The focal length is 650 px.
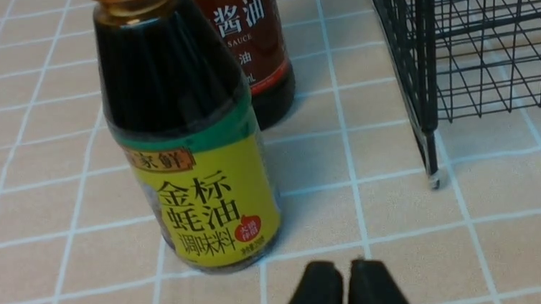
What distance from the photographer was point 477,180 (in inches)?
12.29

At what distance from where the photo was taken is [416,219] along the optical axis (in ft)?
0.989

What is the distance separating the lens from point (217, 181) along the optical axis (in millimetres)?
260

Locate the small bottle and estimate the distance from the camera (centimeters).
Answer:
(178, 125), 23.8 centimeters

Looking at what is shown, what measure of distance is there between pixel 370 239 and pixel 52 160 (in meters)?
0.194

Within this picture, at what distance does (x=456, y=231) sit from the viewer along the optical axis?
0.292 metres

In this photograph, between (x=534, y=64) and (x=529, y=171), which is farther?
(x=534, y=64)

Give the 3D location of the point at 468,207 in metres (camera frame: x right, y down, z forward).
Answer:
(0.094, 0.027, 0.301)

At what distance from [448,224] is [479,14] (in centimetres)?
18.0

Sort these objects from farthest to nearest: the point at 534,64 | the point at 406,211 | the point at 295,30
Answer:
the point at 295,30 > the point at 534,64 > the point at 406,211

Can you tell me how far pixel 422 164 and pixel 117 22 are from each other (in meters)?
0.175

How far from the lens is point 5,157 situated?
394mm

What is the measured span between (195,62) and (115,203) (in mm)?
141

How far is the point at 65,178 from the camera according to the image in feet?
1.213

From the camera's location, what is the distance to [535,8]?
407 millimetres

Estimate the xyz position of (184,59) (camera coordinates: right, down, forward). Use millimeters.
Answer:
(-30, -32, 228)

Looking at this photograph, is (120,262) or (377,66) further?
(377,66)

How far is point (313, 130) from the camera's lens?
363 mm
